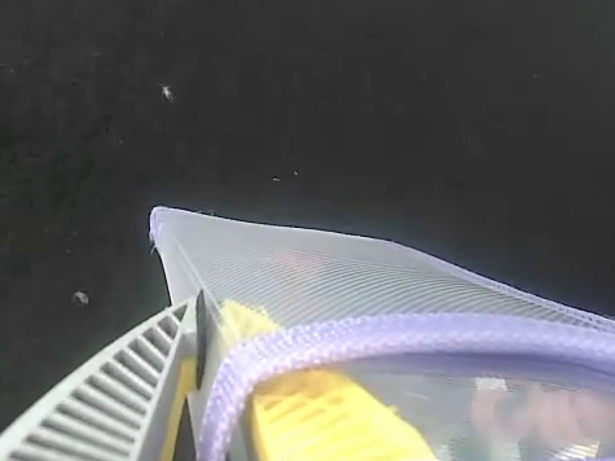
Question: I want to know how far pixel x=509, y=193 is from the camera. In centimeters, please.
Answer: ~35.1 centimeters.

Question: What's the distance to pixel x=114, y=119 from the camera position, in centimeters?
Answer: ~31.4 centimeters.

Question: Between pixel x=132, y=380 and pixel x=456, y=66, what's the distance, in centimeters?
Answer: ~33.2 centimeters.

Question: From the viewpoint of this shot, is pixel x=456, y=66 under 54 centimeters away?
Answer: Yes.

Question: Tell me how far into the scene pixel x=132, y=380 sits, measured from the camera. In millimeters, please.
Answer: ~98 millimeters.

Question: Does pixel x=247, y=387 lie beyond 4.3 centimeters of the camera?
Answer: Yes.

